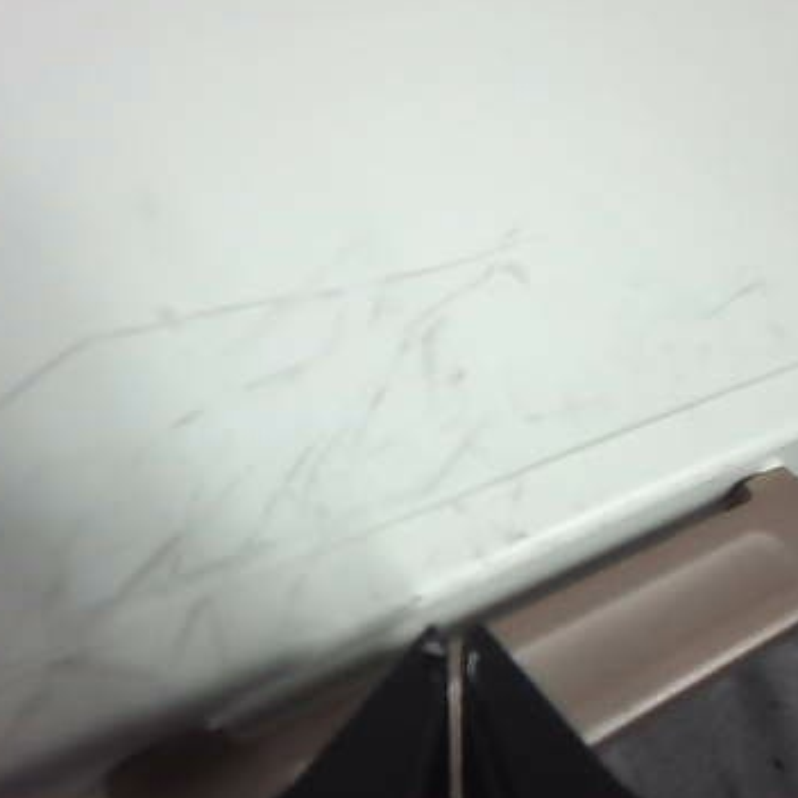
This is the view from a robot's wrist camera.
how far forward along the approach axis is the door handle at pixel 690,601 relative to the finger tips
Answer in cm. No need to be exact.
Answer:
Approx. 4 centimeters.
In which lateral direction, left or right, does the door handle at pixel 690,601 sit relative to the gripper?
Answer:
From what I can see, right.
